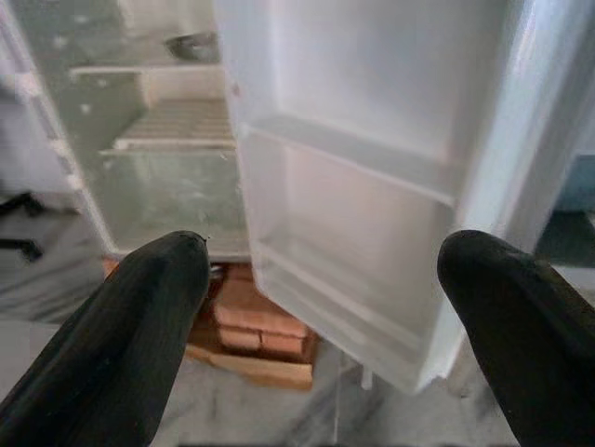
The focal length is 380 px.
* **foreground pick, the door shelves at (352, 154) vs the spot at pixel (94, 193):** The door shelves at (352, 154)
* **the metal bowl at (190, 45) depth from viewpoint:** 74.4 centimetres
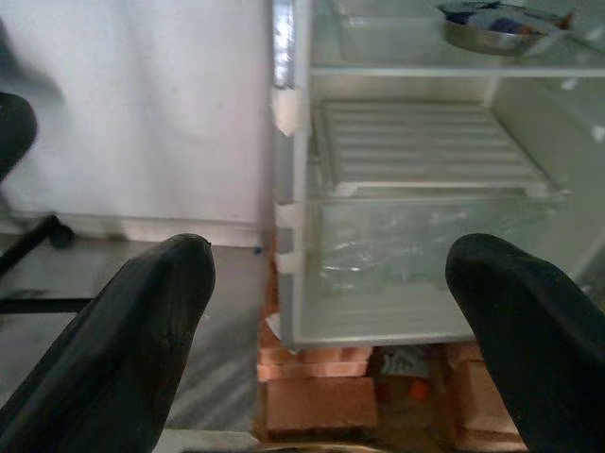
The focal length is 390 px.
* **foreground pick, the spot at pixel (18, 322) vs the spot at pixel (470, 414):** The spot at pixel (470, 414)
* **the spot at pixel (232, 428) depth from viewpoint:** 73.9 centimetres
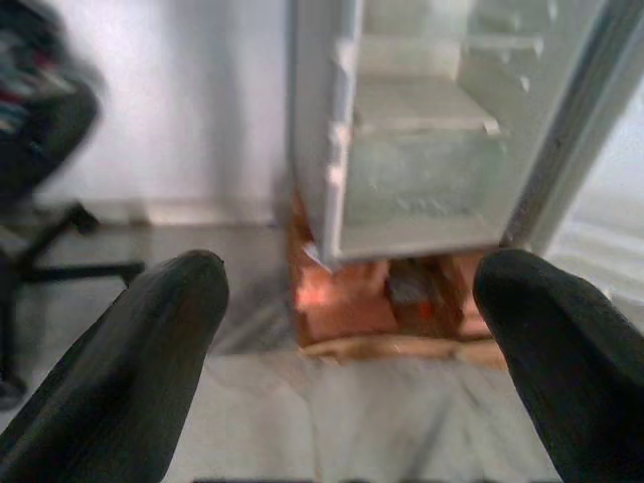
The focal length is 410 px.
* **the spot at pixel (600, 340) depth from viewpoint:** 6.3 centimetres
